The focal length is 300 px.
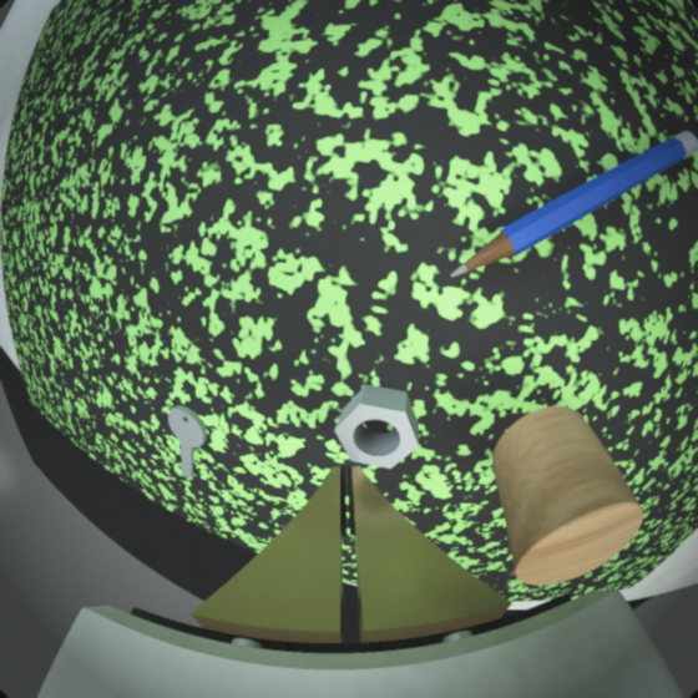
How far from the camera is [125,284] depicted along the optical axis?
0.115 m

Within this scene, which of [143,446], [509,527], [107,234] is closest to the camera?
[509,527]

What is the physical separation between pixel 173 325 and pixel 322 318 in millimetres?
69

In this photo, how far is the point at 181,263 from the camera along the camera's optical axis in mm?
106

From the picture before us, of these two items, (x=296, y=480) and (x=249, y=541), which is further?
(x=249, y=541)

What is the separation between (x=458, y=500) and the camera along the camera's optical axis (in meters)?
0.122

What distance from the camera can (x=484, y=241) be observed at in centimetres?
8.3

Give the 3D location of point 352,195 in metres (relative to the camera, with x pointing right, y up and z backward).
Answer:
(0.001, 0.048, -0.086)

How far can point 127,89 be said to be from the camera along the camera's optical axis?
78 mm

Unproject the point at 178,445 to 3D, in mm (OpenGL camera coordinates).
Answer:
(-96, -55, -147)

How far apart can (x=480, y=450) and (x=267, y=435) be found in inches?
3.60

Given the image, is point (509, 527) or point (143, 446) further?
point (143, 446)

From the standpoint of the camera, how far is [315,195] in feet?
0.287

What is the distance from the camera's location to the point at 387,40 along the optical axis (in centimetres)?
6.2

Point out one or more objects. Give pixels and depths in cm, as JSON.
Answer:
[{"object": "key", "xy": [187, 434], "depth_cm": 13.6}, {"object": "cylinder", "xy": [561, 497], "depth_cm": 6.2}, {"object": "pencil", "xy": [581, 201], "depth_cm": 6.3}, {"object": "nut", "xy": [373, 441], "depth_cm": 11.1}]

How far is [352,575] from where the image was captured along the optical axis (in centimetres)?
16.6

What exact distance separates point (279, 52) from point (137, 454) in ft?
0.772

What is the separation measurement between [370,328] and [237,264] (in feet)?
0.173
